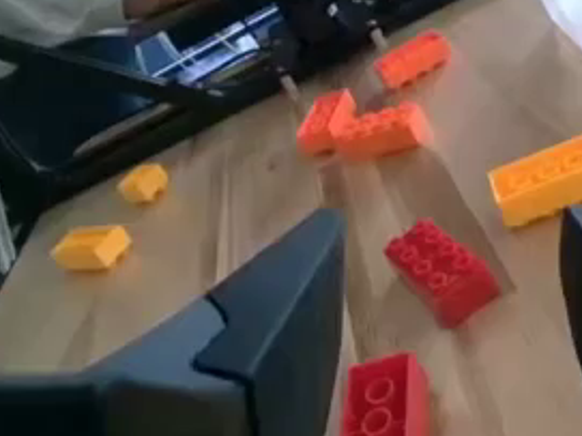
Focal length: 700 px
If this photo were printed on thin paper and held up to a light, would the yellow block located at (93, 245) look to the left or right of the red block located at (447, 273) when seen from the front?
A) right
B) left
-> B
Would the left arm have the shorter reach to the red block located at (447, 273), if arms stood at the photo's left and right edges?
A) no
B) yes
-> A
